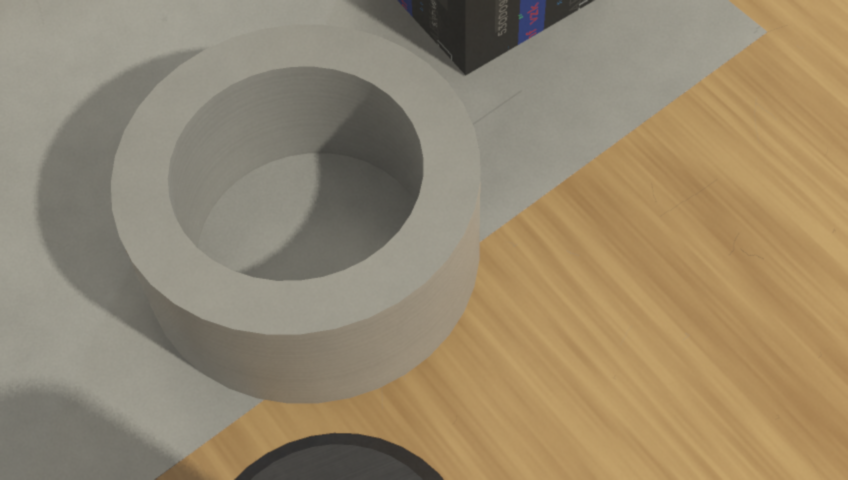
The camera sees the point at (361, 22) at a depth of forty-eight centimetres.
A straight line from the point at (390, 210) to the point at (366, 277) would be seven centimetres long.
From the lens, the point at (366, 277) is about thirty-seven centimetres away.
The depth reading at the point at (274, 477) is twenty-five centimetres.
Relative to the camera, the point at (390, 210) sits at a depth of forty-four centimetres.
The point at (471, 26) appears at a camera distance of forty-four centimetres.
